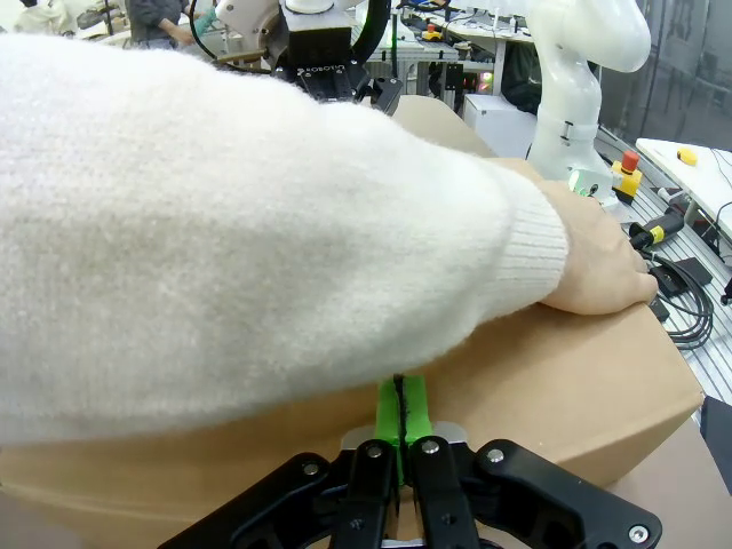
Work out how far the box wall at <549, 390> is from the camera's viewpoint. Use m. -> around 0.169 m
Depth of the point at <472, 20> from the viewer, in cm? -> around 189.8 cm
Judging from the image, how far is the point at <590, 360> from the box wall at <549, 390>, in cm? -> around 3.2 cm
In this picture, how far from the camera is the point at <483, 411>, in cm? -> around 16.4 cm
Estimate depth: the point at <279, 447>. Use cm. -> around 15.2 cm
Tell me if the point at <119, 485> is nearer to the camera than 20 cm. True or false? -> true
